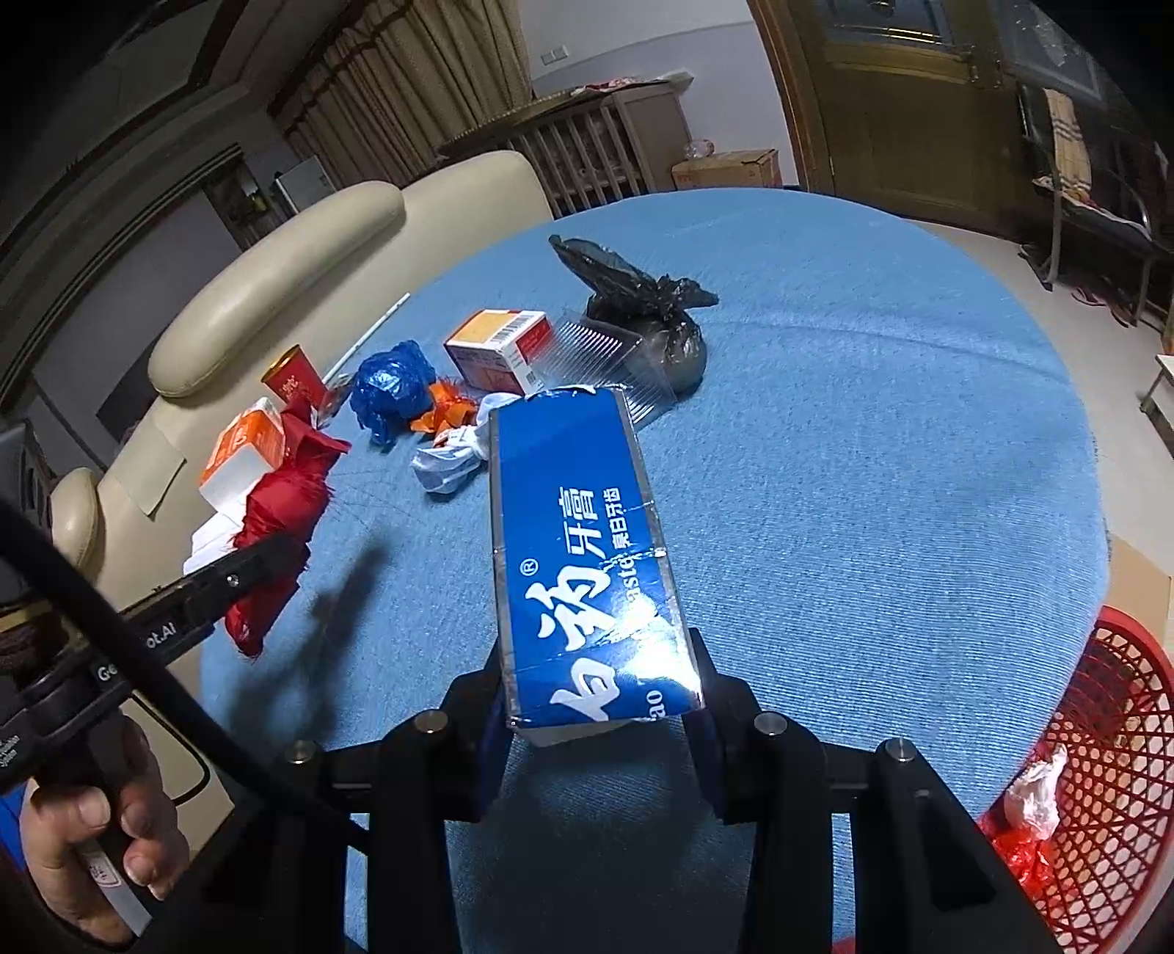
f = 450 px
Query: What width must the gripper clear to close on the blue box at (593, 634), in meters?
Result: The real width of the blue box at (593, 634) is roughly 0.039 m.
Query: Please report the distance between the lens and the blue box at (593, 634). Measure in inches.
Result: The estimated depth of the blue box at (593, 634) from the camera is 3.7 in.
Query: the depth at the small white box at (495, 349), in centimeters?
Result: The z-distance from the camera to the small white box at (495, 349) is 28.2 cm.
